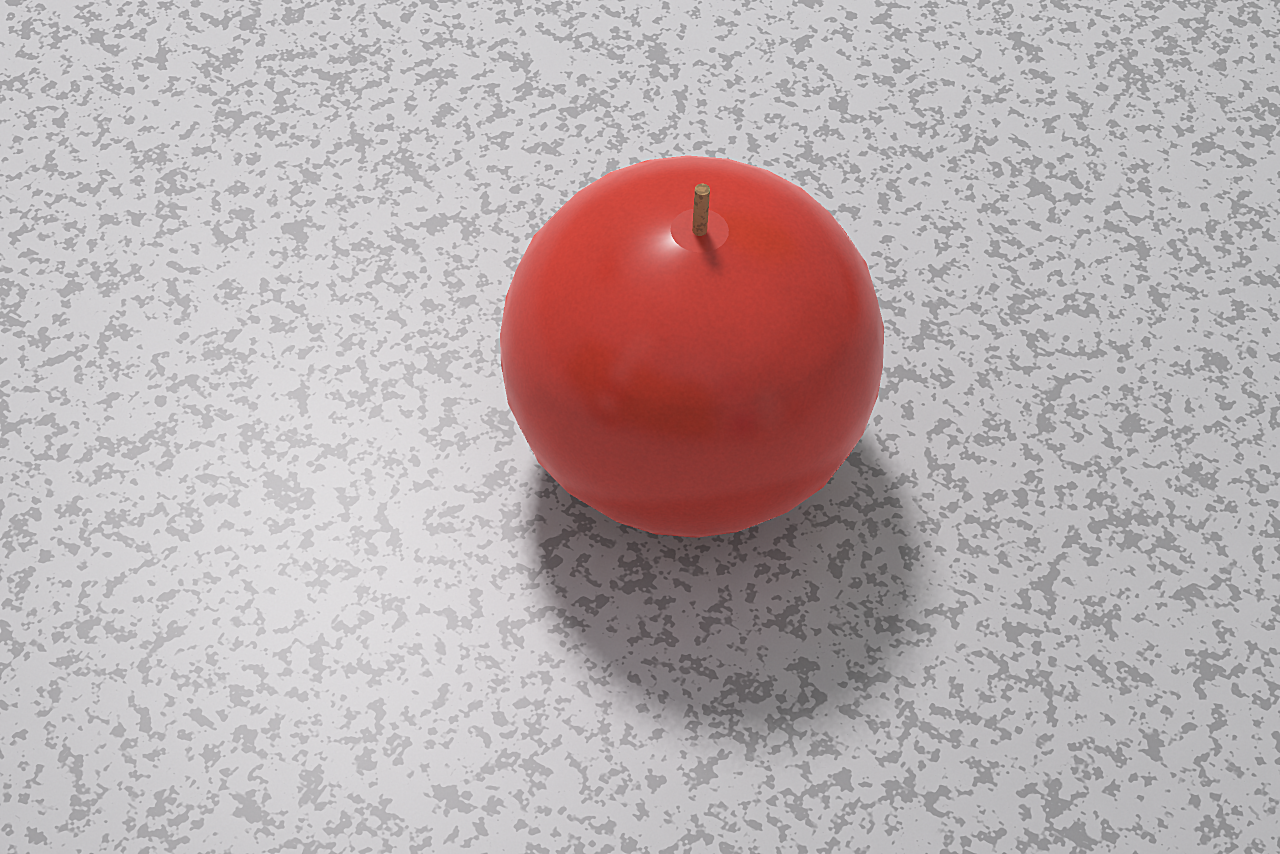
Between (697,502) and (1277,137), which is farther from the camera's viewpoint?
(1277,137)

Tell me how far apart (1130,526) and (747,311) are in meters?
0.10

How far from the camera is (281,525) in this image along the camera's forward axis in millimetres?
439

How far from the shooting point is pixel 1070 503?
1.465 ft

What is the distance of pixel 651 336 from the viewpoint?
0.39 metres

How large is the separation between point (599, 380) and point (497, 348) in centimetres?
7.1

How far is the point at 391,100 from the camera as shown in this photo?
0.50 metres

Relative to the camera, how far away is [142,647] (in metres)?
0.42

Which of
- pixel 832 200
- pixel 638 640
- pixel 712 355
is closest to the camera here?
pixel 712 355

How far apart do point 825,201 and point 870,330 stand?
3.27 inches

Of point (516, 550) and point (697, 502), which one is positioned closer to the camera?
point (697, 502)

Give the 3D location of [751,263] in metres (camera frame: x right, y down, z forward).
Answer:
(0.018, -0.027, 0.399)

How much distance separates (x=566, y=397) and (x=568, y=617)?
4.7cm

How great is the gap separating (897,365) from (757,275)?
74 mm

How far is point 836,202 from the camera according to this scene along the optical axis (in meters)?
0.49

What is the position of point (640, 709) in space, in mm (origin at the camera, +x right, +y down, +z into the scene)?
(0, 49, 419)

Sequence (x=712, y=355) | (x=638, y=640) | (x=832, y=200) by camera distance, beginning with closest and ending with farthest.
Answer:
(x=712, y=355)
(x=638, y=640)
(x=832, y=200)

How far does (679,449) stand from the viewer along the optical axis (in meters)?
0.40

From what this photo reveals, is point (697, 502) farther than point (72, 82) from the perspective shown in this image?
No

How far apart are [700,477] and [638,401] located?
1.7 centimetres

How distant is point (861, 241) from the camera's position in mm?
483

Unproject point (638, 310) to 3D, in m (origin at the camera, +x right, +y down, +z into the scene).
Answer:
(0.000, -0.019, 0.396)

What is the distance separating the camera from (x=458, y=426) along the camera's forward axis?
1.488 feet
